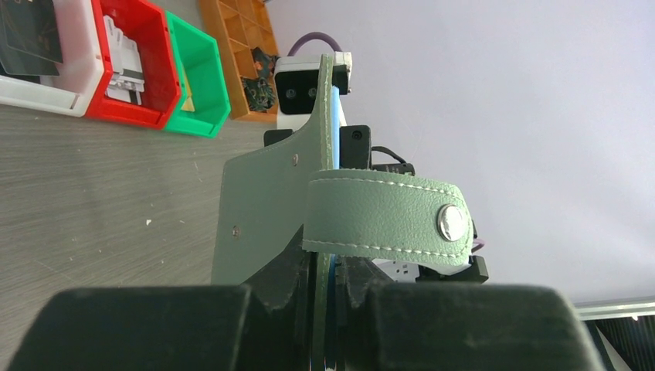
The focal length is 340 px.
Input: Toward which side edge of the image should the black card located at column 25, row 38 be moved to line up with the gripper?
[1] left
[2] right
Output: [2] right
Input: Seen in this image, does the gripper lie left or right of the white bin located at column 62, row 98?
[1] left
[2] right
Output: [2] right
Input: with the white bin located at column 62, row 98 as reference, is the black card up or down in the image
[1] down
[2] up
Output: [2] up
